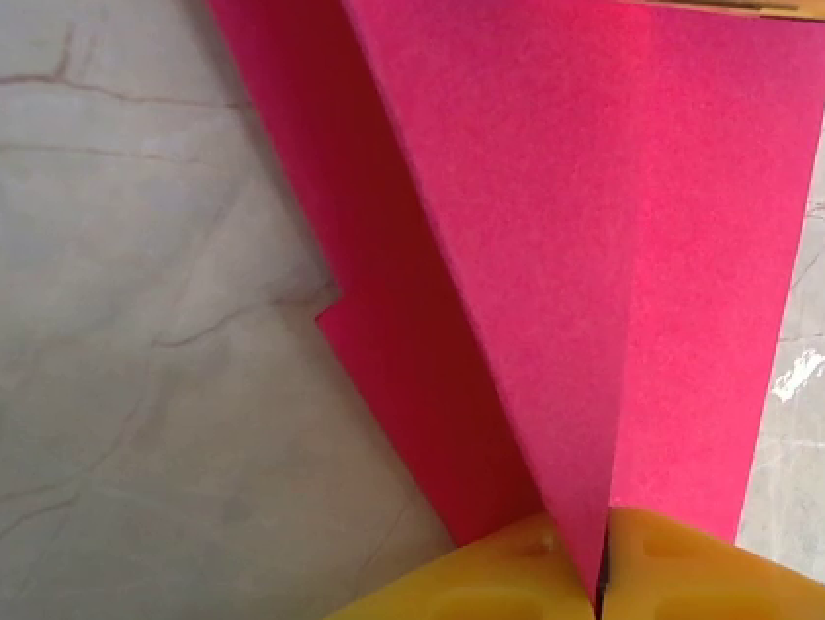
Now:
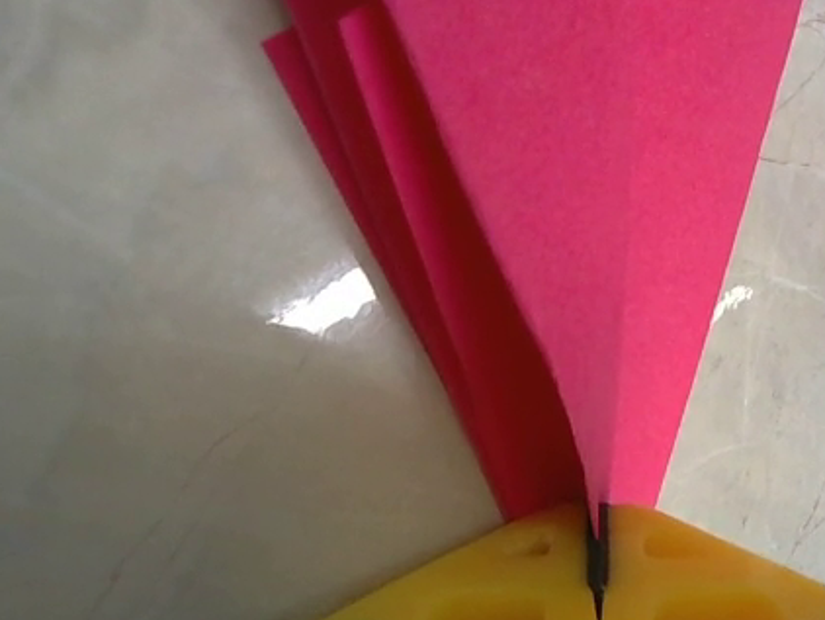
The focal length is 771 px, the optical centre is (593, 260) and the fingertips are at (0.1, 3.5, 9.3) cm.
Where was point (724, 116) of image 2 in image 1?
[738, 304]
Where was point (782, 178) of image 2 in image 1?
[795, 353]
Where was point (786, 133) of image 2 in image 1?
[795, 314]
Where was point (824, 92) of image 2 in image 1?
out of view
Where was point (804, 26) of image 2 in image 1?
[808, 215]
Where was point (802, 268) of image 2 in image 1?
[824, 428]
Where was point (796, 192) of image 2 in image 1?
[811, 362]
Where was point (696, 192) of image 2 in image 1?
[716, 375]
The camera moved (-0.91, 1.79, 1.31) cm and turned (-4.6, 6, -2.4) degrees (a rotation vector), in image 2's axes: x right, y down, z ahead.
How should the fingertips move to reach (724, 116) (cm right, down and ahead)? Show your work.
Same point in image 1: (738, 304)
Lens distortion: small
Corrected for the turn = (738, 304) rotated by (4.6, -6, 2.4) degrees = (655, 246)
Shift in y = 246 − 116 = 130 px
Pixels from centre = 246 − 260 = -14 px
Depth = (focal length × move down − pixels from centre × move ahead) / shift = (771 × 1.79 − (-14) × 1.31) / 130 = (1380.09 − (-18.34)) / 130 = 1398.43 / 130 = 10.8 cm
Right of the camera = (x − centre x) × depth / focal length = (724 − 593) × 10.8 / 771 = 1.8 cm
Down from the camera = (y − centre y) × depth / focal length = (116 − 260) × 10.8 / 771 = -2.0 cm
Offset = (right, down, depth) − fingertips = (1.8, -2.0, 10.8) − (0.1, 3.5, 9.3) = (1.7, -5.5, 1.5) cm
Is that point where the fingertips would close? no
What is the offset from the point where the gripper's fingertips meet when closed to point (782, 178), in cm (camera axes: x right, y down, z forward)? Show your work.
Same point in image 1: (795, 353)
Lens distortion: small
Corrected for the turn = (795, 353) rotated by (4.6, -6, 2.4) degrees = (707, 296)
Shift in y = 296 − 178 = 118 px
Pixels from centre = 296 − 260 = 36 px
Depth = (focal length × move down − pixels from centre × move ahead) / shift = (771 × 1.79 − 36 × 1.31) / 118 = (1380.09 − 47.16) / 118 = 1332.93 / 118 = 11.3 cm
Right of the camera = (x − centre x) × depth / focal length = (782 − 593) × 11.3 / 771 = 2.8 cm
Down from the camera = (y − centre y) × depth / focal length = (178 − 260) × 11.3 / 771 = -1.2 cm
Offset = (right, down, depth) − fingertips = (2.8, -1.2, 11.3) − (0.1, 3.5, 9.3) = (2.7, -4.7, 2.0) cm
Is that point where the fingertips would close? no
